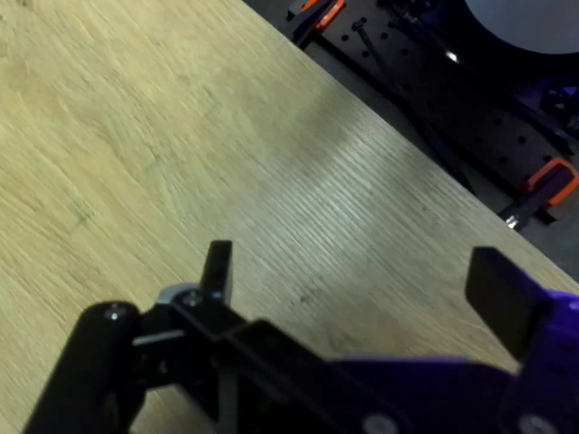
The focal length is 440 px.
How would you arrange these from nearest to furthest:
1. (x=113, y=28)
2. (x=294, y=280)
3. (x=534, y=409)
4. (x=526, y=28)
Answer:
1. (x=534, y=409)
2. (x=294, y=280)
3. (x=113, y=28)
4. (x=526, y=28)

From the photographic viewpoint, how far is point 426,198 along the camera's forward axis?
0.997ft

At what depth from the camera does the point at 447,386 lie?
0.090m

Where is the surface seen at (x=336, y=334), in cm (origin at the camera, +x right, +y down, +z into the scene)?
(2.9, 7.5, 28.3)

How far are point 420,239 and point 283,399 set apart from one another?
235 millimetres

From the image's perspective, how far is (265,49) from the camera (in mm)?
331

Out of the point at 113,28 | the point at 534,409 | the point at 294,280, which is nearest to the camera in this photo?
the point at 534,409

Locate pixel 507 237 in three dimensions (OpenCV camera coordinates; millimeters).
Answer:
(140, 13, 297)

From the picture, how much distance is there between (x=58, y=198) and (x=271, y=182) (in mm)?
152

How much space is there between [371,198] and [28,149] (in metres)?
0.251

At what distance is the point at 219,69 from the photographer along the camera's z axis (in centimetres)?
32.8

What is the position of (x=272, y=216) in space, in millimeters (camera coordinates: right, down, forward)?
(-12, -1, 302)

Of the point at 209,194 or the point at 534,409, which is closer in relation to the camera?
the point at 534,409

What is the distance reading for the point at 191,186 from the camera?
0.307 meters

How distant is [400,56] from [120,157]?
262mm

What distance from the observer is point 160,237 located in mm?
298

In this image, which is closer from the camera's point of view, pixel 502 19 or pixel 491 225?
pixel 491 225

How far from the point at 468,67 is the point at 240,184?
0.786 ft

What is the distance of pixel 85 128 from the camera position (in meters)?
0.318

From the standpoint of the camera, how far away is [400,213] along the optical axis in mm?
302

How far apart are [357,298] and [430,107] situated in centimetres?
20.2

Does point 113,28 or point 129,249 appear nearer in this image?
point 129,249

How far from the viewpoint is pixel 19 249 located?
0.297 m
